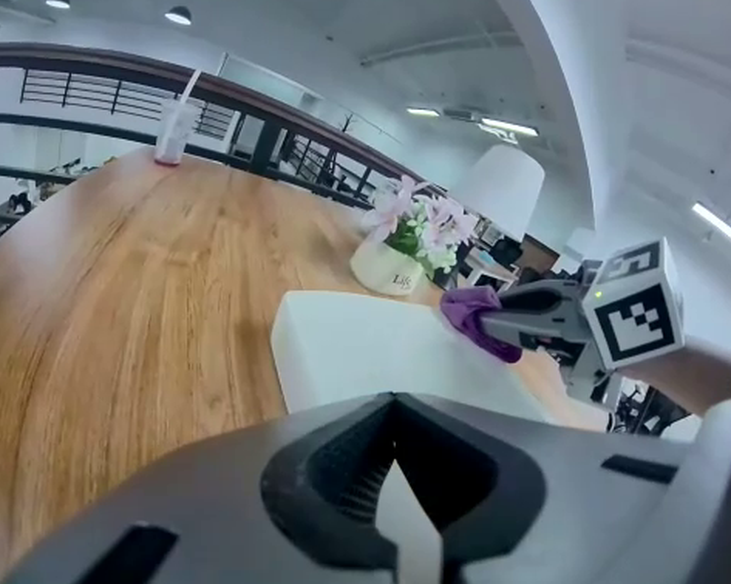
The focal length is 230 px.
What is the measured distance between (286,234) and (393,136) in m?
5.690

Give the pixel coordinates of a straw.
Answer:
[189, 85]

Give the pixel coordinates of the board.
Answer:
(360, 351)

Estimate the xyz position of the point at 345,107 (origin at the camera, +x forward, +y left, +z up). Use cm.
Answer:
(425.2, 53.0, 401.9)

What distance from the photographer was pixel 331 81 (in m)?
3.819

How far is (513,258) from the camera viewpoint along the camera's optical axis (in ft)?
7.827

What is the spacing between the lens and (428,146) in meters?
4.572

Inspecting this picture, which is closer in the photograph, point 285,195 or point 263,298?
point 263,298

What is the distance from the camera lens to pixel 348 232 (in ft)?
1.926

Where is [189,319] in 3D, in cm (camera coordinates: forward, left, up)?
(18.9, 16.0, -2.6)

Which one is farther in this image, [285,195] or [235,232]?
[285,195]

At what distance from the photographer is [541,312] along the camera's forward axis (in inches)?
7.34

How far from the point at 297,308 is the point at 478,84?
4534mm

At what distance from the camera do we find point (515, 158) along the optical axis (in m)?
0.387

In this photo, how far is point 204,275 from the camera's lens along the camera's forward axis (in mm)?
239

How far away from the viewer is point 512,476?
0.044 m

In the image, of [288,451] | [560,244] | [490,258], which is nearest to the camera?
[288,451]

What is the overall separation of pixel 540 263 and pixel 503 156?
3814mm

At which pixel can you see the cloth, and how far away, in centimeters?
[462,311], 25.2 centimeters

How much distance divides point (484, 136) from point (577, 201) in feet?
7.047
